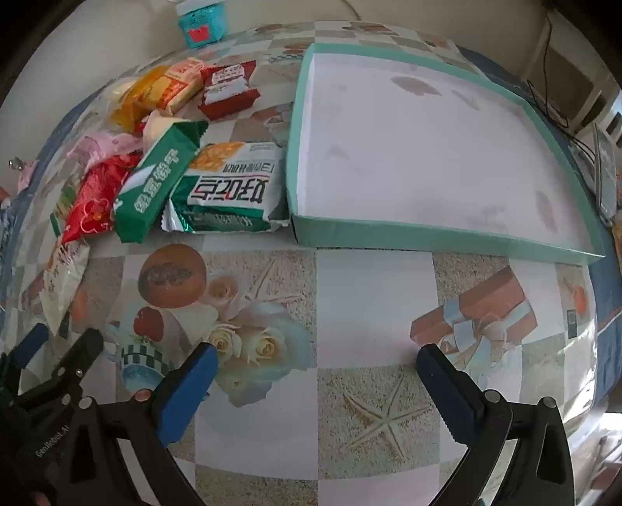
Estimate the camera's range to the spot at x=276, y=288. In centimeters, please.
12.3 cm.
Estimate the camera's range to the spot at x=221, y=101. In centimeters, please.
15.1 cm.
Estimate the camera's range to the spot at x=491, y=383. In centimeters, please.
10.2 cm.
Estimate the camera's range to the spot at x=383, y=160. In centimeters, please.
14.5 cm.
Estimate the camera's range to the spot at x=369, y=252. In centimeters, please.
12.8 cm.
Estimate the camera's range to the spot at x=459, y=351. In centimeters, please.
11.0 cm.
